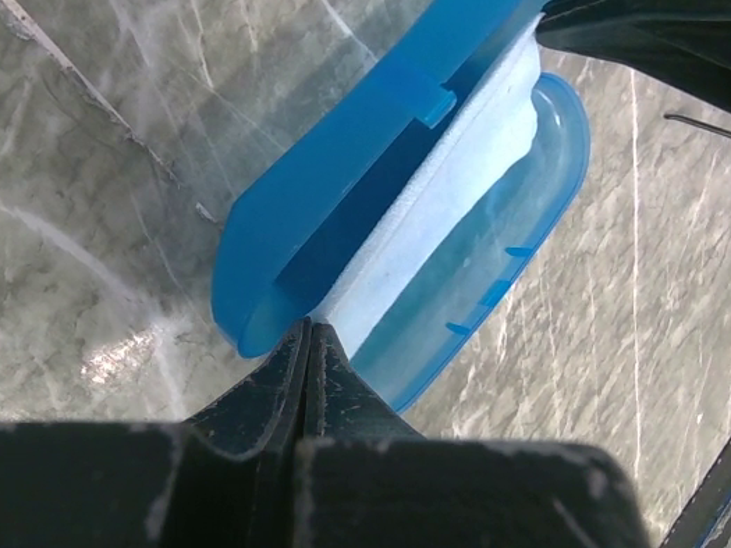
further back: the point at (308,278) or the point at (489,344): The point at (489,344)
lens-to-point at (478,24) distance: 15 centimetres
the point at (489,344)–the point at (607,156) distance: 11 centimetres
